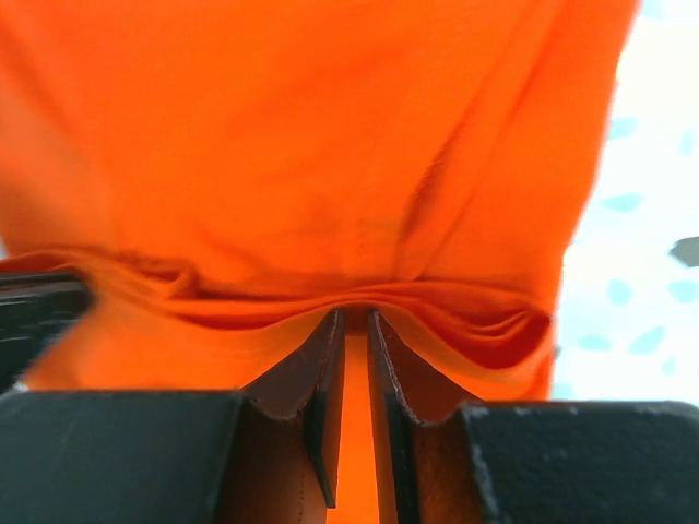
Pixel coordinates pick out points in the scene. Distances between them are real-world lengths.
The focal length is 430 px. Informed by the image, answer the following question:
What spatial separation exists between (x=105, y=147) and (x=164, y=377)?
0.291 feet

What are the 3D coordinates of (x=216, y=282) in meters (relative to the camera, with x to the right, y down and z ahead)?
(-0.051, 0.005, 0.155)

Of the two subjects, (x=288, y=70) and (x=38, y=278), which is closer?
(x=288, y=70)

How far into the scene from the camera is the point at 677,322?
0.148m

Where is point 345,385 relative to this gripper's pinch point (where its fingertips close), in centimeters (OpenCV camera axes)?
(-0.3, 2.6, 1.2)

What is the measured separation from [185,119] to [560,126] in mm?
114

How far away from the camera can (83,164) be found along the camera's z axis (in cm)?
14.6

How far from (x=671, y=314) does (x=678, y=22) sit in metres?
0.091

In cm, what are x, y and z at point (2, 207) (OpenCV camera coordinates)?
(-13.9, -2.4, 16.6)

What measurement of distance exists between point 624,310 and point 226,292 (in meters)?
0.141

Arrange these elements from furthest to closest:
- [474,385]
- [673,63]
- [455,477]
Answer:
1. [474,385]
2. [673,63]
3. [455,477]

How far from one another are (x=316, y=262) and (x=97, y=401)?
115 millimetres

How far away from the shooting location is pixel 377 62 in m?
0.120

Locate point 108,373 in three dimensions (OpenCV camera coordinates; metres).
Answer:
(-0.103, 0.043, 0.175)

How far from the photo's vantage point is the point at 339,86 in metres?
0.125

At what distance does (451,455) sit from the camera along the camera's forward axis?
40 millimetres

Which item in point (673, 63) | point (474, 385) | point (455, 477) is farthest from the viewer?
point (474, 385)

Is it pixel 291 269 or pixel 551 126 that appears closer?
pixel 551 126

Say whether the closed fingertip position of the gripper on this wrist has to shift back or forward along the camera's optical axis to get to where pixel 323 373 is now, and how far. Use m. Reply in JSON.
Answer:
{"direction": "back", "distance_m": 0.059}

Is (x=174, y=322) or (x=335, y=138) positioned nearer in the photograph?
(x=335, y=138)

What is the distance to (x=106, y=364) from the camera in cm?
17.4

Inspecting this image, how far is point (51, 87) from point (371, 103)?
0.106 metres

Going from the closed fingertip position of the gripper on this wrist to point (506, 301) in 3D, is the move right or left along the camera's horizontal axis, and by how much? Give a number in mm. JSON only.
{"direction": "right", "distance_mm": 51}

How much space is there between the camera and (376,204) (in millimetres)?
134

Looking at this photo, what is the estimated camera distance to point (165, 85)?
0.133m

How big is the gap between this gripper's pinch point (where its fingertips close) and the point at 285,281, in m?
0.028

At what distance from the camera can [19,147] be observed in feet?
0.497
